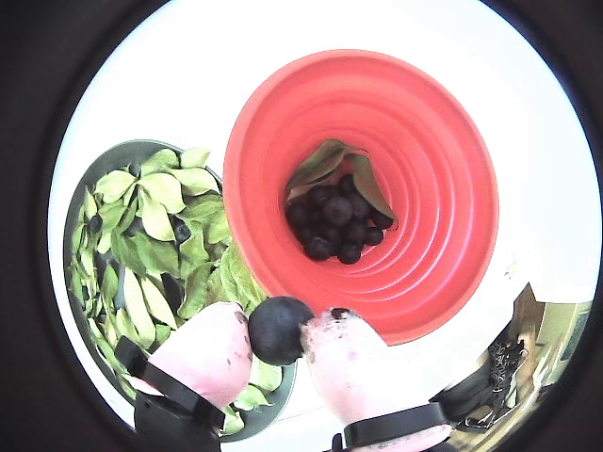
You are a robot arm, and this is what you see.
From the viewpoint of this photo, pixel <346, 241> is 7.7 inches away.
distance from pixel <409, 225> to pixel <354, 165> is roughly 2.0 inches
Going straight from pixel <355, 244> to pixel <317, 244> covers 1.1 inches.
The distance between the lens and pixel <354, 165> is 7.7 inches.
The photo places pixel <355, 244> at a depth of 7.8 inches.
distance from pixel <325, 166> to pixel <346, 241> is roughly 1.8 inches
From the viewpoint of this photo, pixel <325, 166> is 7.4 inches away.
